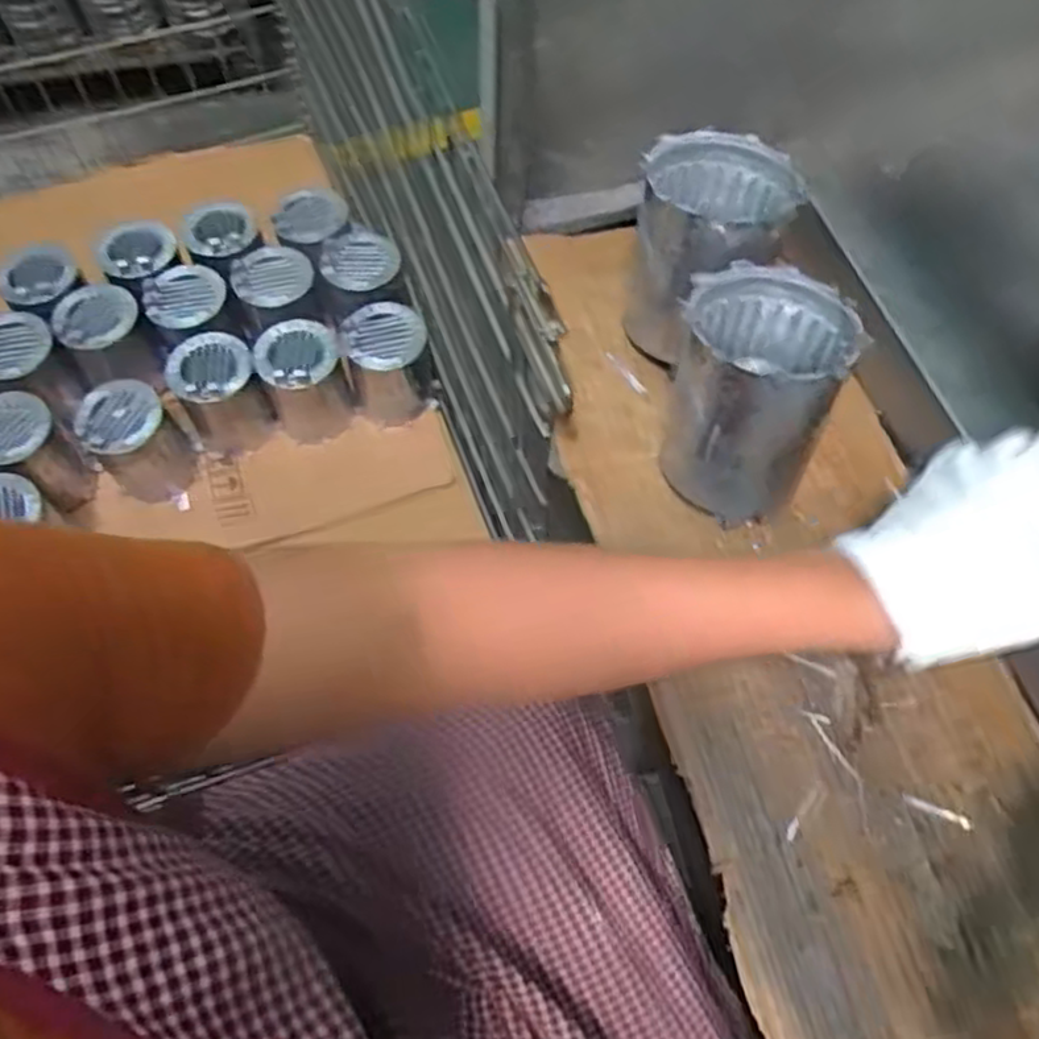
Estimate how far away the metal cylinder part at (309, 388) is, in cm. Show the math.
Endpoints: (288, 320), (318, 442)
Actual span ~ 13.9 cm
Span in pixels = sqrt((318 - 288)**2 + (442 - 320)**2) = 126 px
Focal length ~ 900 px
Distance from the camera = focal length * actual span / span in pixels = 900 * 13.9 / 126 = 99.3 cm
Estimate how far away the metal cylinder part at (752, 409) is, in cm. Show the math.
Endpoints: (803, 273), (688, 503)
Actual span ~ 15.0 cm
Span in pixels = sqrt((803 - 688)**2 + (503 - 273)**2) = 257 px
Distance from the camera = focal length * actual span / span in pixels = 900 * 15.0 / 257 = 52.5 cm
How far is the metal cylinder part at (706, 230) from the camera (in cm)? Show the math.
Endpoints: (672, 134), (672, 365)
Actual span ~ 14.9 cm
Span in pixels = 365 - 134 = 231 px
Distance from the camera = focal length * actual span / span in pixels = 900 * 14.9 / 231 = 58.1 cm
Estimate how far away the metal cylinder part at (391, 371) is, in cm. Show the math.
Endpoints: (386, 301), (386, 425)
Actual span ~ 14.0 cm
Span in pixels = 425 - 301 = 124 px
Distance from the camera = focal length * actual span / span in pixels = 900 * 14.0 / 124 = 101.6 cm
